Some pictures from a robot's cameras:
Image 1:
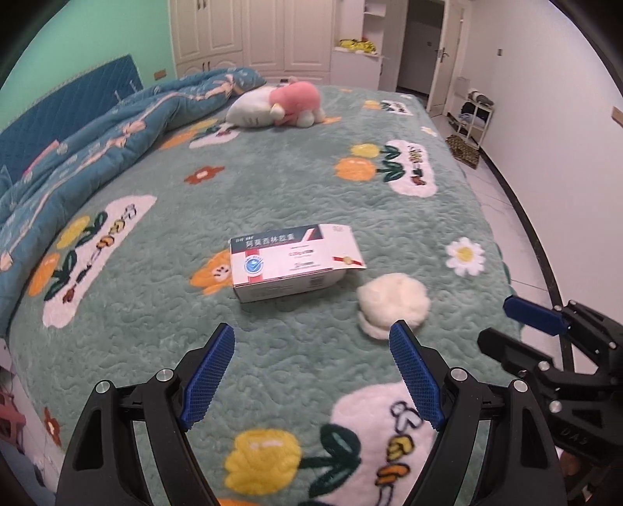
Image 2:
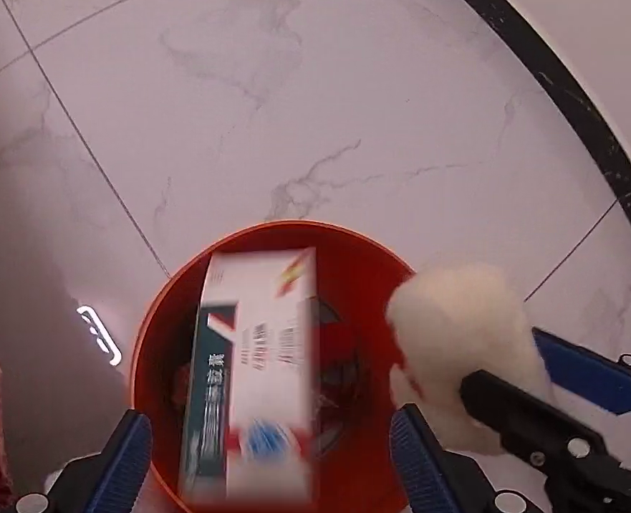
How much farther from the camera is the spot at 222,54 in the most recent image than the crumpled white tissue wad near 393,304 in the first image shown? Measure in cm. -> 40.2 centimetres.
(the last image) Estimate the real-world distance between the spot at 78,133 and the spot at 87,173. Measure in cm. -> 7.1 centimetres.
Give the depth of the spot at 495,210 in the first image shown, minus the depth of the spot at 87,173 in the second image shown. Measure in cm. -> 71.9 centimetres.
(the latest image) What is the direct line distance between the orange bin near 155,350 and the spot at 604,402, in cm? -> 27.7 centimetres.
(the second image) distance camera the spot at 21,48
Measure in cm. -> 56.6 centimetres.
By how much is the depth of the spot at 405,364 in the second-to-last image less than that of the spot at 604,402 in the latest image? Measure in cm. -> 4.1 centimetres.
